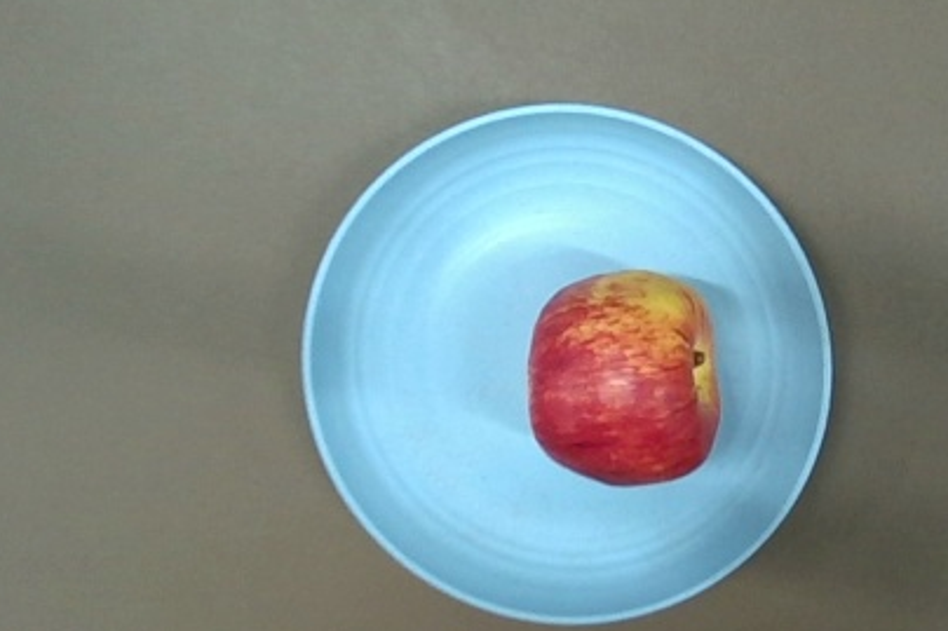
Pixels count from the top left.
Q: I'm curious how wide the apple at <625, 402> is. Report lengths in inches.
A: 2.4 in
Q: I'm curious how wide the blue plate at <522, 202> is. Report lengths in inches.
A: 7.8 in
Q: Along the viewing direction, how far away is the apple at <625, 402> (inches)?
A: 11.3 in
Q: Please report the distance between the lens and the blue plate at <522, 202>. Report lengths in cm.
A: 34.2 cm
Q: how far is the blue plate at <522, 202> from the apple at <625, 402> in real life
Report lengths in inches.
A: 4.0 in
